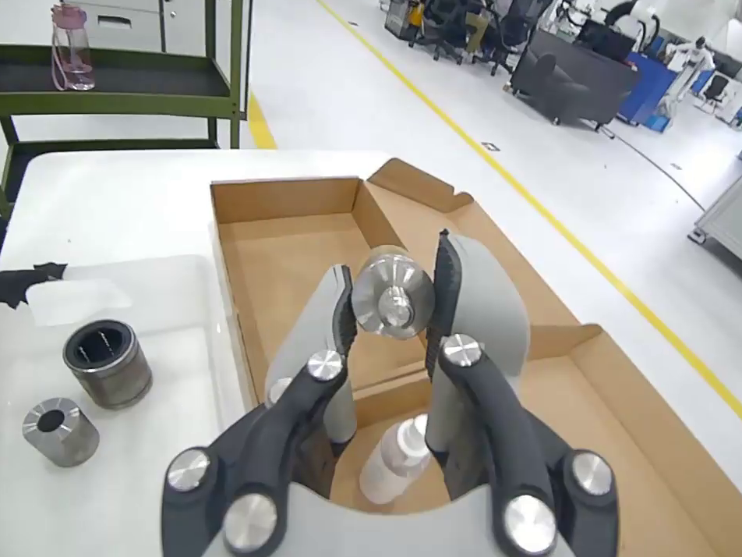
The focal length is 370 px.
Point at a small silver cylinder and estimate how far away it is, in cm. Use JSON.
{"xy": [116, 369], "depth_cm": 29.2}
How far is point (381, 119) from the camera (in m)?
2.26
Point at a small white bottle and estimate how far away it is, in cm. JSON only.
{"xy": [400, 458], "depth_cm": 26.1}
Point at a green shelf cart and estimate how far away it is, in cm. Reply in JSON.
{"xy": [5, 83], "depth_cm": 86.8}
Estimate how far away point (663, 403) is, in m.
0.43
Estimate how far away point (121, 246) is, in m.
0.45
